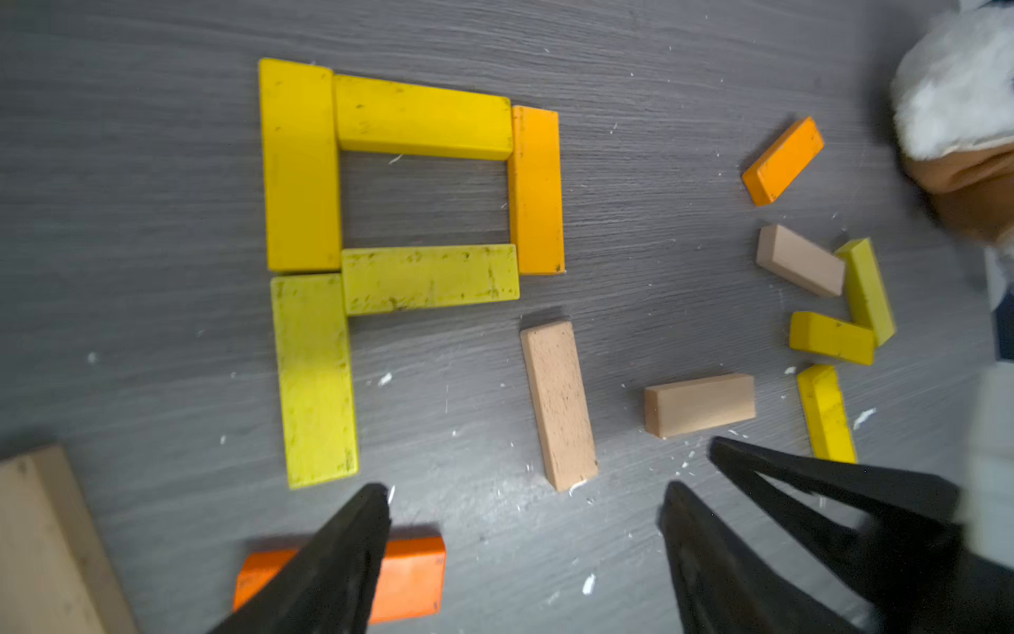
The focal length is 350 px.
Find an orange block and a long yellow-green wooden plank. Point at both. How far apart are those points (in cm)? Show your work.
Orange block: pixel (769, 177), depth ≈ 27.9 cm
Long yellow-green wooden plank: pixel (403, 278), depth ≈ 17.7 cm
Gap across the image ≈ 26.9 cm
Depth gap = 27.9 - 17.7 = 10.2 cm
Distance = √(gap across the image² + depth gap²) = √(26.9² + 10.2²) = 28.8 cm
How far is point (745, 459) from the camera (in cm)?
16.5
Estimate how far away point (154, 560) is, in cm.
15.0
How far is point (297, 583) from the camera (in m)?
0.06
